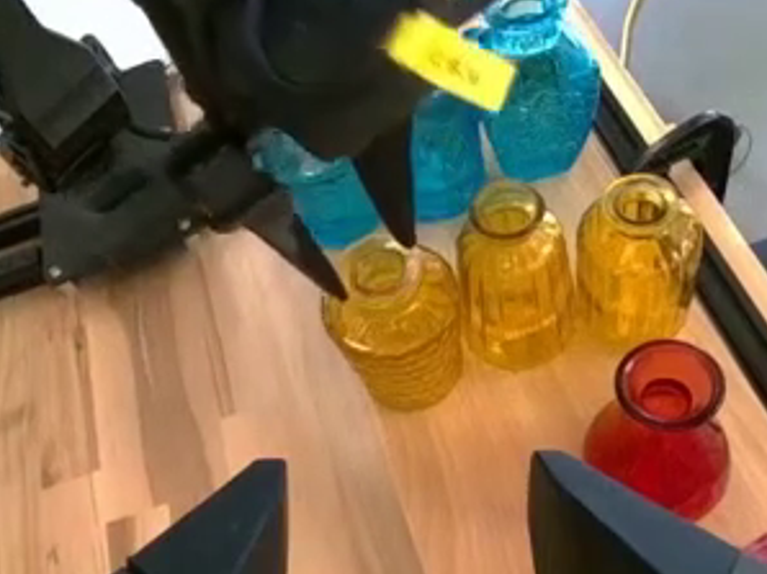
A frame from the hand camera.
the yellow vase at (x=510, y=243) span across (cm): 5.6
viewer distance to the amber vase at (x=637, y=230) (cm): 40.0
